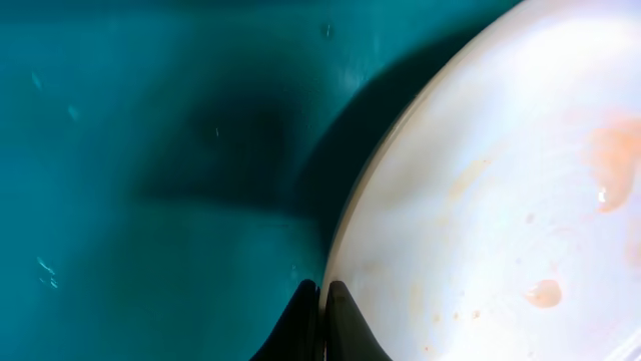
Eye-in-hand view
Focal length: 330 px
How much distance lies between the spot at (234, 77) and the tray at (150, 150), point to point?
~3.7 cm.
5 cm — is the spot at (403, 264) closer than that to the camera? Answer yes or no.
No.
What's the distance from my viewpoint to the tray at (150, 150)?
~10.8 cm.
From the camera's viewpoint, is the spot at (234, 77) closer in than the spot at (213, 339)? Answer yes or no.
Yes.
Checking: how far is the spot at (517, 147) from my camera right now?
~10.7 cm.
Does the spot at (25, 189) fall at a range of less than 4.3 cm from the camera? Answer yes or no.
No.
For this image, determine the depth of the spot at (142, 222).
~11.4 cm.
How far does the camera sit from the spot at (402, 283)?
~10.9 cm.
